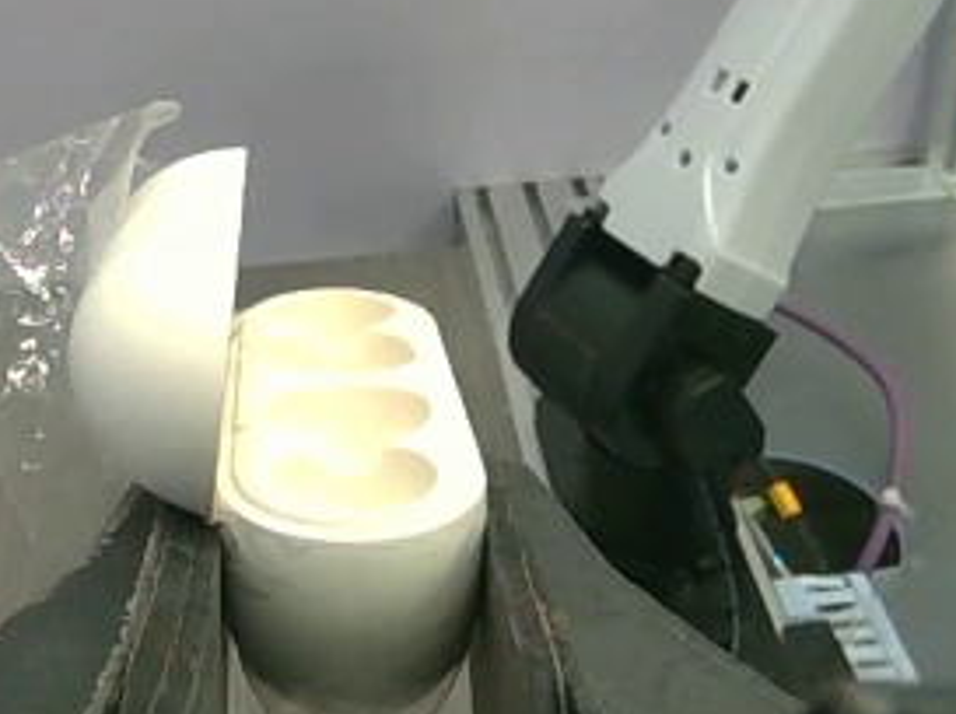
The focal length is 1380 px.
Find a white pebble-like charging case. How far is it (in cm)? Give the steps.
Position in the image: (299, 421)
Edge pixels: (139, 193), (455, 664)
Size in the image = √((455 - 139)² + (664 - 193)²) = 567 px
Actual size ≈ 5.4 cm
Depth = focal length · actual size / size in the image = 1380 · 5.4 / 567 = 13.1 cm
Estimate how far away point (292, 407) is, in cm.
12.6
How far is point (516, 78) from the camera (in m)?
0.791
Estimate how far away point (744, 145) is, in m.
0.459
